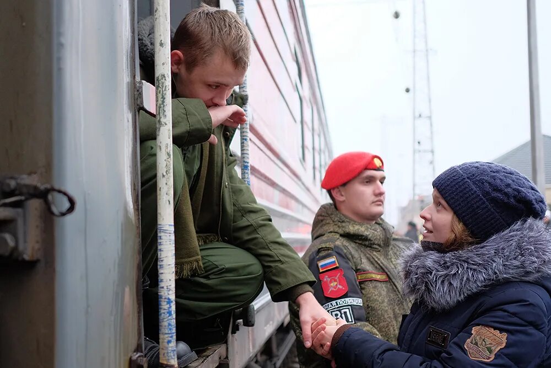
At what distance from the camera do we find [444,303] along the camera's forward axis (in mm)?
1301

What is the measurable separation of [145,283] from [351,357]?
543 mm

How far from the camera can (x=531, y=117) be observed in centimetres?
399

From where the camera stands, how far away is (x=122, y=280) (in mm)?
912

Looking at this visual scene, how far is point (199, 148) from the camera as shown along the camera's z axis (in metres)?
1.38

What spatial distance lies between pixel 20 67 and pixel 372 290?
152cm

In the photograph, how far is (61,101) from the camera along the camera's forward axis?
0.83 metres

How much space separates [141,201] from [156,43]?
0.98 feet

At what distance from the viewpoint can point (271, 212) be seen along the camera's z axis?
2717 millimetres

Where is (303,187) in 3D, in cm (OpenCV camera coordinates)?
(24, 3, 481)

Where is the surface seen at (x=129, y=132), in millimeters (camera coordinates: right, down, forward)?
(-256, -90, 968)

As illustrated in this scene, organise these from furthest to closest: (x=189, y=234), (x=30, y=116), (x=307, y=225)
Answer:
(x=307, y=225) > (x=189, y=234) > (x=30, y=116)

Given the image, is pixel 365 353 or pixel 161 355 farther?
pixel 365 353

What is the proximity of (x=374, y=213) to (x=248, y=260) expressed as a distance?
967mm

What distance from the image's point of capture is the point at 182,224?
1.23 m

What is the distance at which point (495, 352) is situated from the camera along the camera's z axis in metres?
1.14

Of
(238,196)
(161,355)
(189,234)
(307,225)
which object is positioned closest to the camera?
(161,355)

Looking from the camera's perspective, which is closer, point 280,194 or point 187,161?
point 187,161

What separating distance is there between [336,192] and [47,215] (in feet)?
5.50

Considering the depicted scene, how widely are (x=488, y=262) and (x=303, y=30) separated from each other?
430 cm

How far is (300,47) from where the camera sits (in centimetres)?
500

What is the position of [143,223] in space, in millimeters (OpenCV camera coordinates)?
(-256, 77, 1071)

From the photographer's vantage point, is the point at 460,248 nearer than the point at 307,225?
Yes
